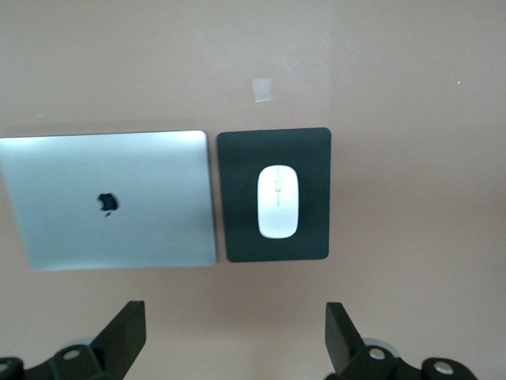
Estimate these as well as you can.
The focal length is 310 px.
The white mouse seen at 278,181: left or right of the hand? right
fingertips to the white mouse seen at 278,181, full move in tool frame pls right 4.3 centimetres; up 5.4 centimetres; forward 28.7 centimetres
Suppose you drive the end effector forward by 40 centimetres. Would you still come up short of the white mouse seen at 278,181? no
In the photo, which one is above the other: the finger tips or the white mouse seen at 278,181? the white mouse seen at 278,181
